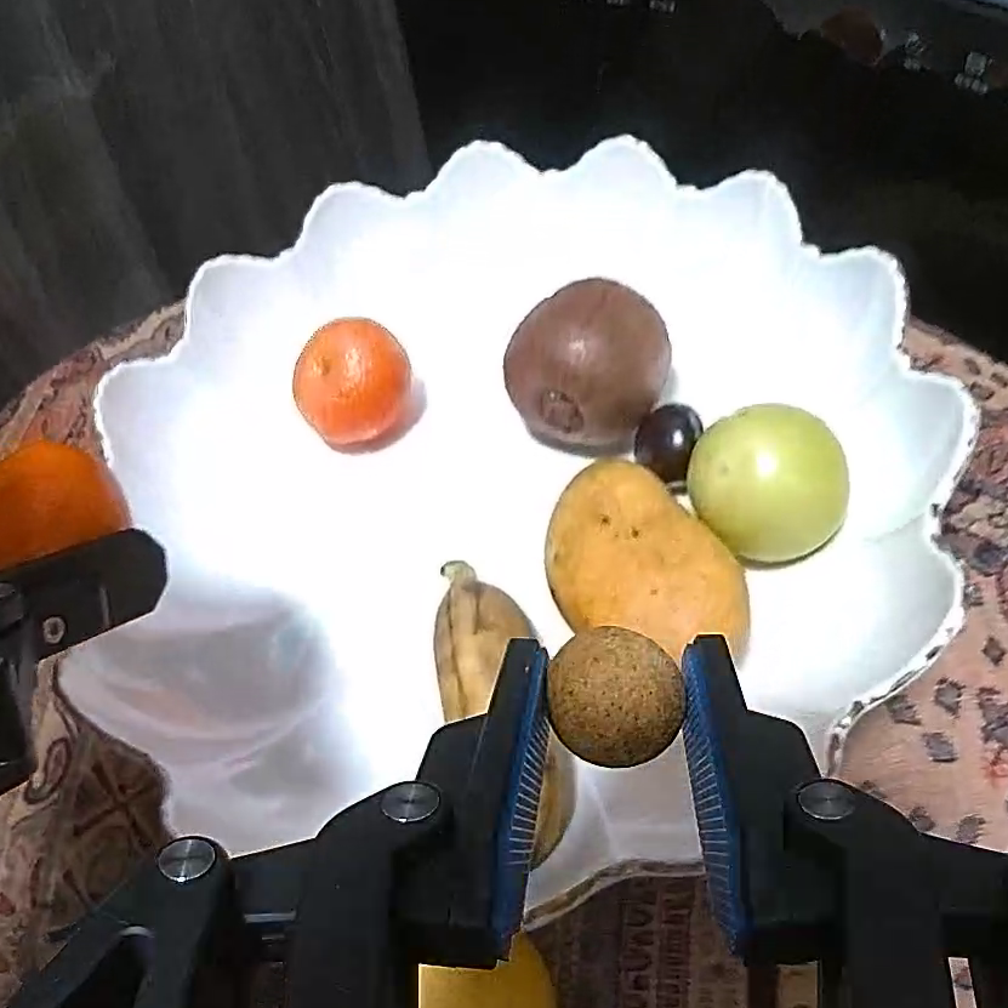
To move the small brown round fruit at [614, 696] onto the spot where the brown kiwi at [588, 358] is, which way and how far in camera left/right, up/down and forward/back? Report lengths in cm.
Left by 0.8 centimetres, up by 6.8 centimetres, forward by 13.2 centimetres.
Seen from the wrist camera, is moving the green fruit at [769, 483] toward the banana at [473, 627] a move to the right or to the left?
Left.
The small mandarin at [352, 381] won't move. To reach it, does the yellow mango at [637, 556] go up or down in the image?
Up.
in the photo, does the brown kiwi at [588, 358] have to go down or up to get to the big orange at [36, 519]?
Down.
To place the white scalloped plate at [200, 354] at the small brown round fruit at [614, 696], which direction across the image would it travel, left or right?
Right.
To reach where the small brown round fruit at [614, 696] sits, must the dark grape at [670, 437] move closer to the camera or farther from the camera?
Closer.
Picture-wise, does getting the small brown round fruit at [614, 696] to the white scalloped plate at [200, 354] require moving it down or up?
Up.
